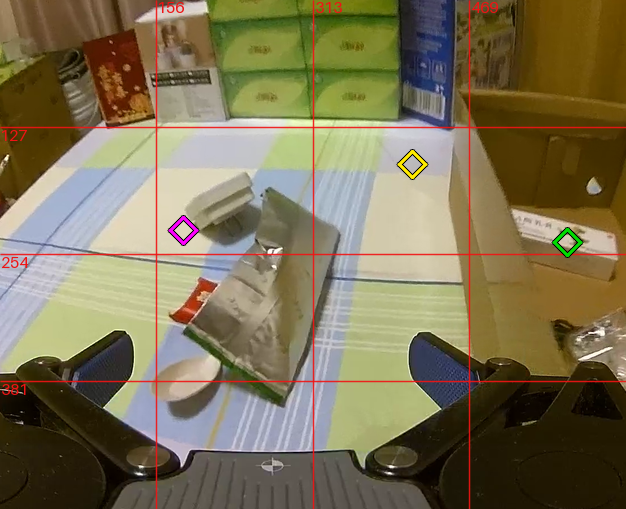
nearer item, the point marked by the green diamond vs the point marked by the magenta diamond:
point marked by the green diamond
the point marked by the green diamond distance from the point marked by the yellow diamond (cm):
22.6
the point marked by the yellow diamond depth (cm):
50.9
